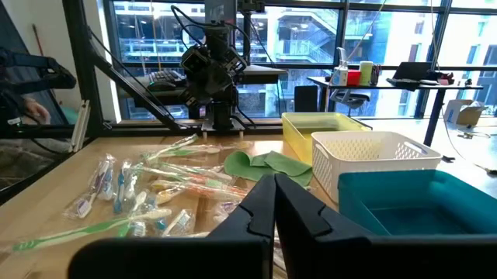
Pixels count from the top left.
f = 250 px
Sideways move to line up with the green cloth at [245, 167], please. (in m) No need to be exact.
0.03 m left, more or less.
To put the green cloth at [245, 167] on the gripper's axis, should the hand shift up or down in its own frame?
It's down in the gripper's frame.
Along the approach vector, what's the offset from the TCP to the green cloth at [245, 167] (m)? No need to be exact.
Around 0.39 m forward.
